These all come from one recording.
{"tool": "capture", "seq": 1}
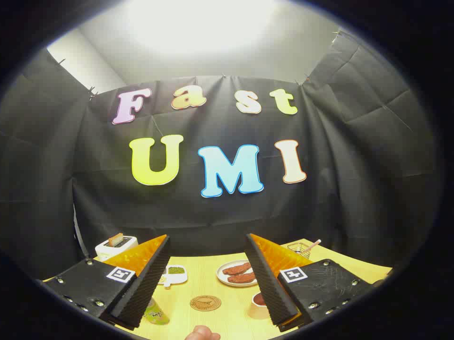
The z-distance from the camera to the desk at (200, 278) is 41.6cm.
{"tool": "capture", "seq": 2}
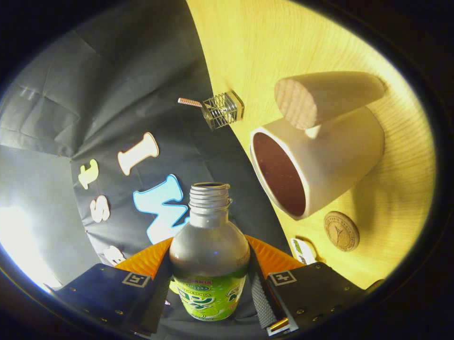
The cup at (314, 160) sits 7.8cm from the camera.
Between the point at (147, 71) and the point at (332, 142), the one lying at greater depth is the point at (147, 71).
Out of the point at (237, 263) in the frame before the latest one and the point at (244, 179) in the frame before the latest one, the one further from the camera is the point at (244, 179) in the frame before the latest one.
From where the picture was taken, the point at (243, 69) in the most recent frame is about 27.4cm away.
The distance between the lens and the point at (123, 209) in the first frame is 68.1cm.
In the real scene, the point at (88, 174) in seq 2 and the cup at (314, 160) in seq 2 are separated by 131.1cm, point to point.
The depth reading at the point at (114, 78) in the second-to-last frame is 146.6cm.
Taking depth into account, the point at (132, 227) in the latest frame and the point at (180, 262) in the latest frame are 83.4cm apart.
